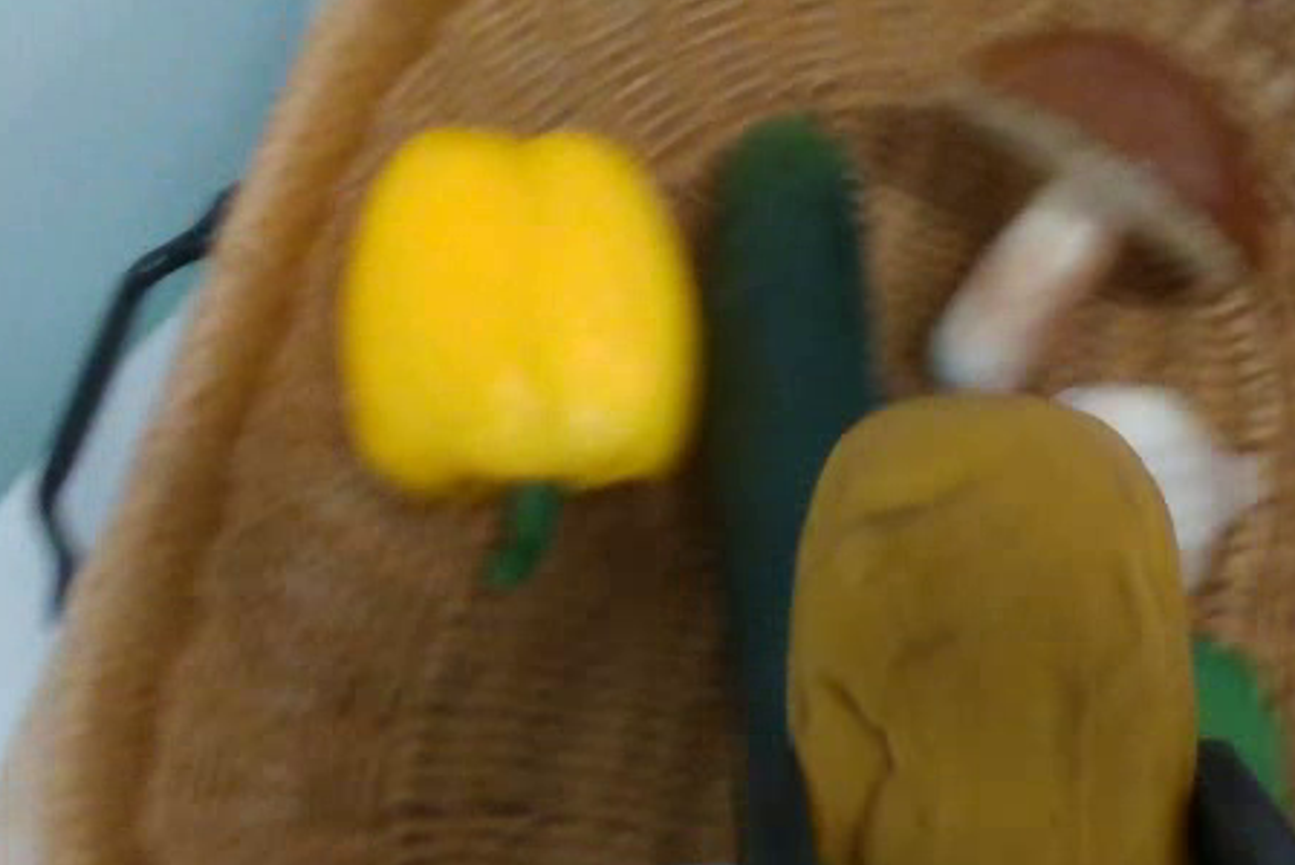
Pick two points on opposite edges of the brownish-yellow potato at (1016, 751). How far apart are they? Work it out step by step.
True size ≈ 4.0 cm
Endpoints: (799, 756), (1195, 747)
Size in pixels = sqrt((1195 - 799)^2 + (756 - 747)^2) = 396 px
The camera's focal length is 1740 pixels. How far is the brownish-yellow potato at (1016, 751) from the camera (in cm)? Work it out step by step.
Distance from the camera = focal length * true size / size in pixels = 1740 * 4.0 / 396 = 17.6 cm
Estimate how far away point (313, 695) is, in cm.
38.4
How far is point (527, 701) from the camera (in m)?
0.392
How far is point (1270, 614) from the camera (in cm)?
38.0
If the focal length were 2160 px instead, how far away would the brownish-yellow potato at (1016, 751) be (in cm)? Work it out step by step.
Distance from the camera = focal length * true size / size in pixels = 2160 * 4.0 / 396 = 21.8 cm
